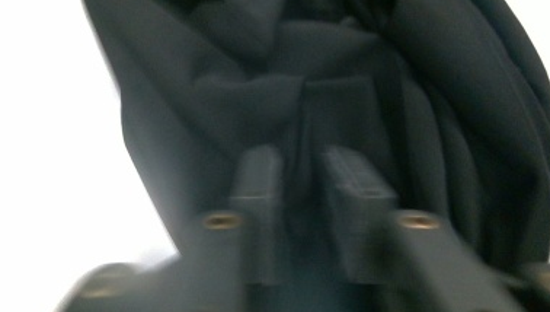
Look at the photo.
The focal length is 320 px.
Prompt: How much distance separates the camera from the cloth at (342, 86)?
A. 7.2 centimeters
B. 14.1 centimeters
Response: B

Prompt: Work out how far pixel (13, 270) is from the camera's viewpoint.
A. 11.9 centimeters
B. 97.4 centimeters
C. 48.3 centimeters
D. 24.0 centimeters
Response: A

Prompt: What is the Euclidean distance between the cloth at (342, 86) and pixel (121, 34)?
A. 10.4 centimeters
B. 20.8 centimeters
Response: A

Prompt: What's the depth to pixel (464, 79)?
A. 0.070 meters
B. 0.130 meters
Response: B

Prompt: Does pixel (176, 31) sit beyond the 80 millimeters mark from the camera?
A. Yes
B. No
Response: A

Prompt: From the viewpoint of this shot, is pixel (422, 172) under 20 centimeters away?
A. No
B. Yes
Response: B

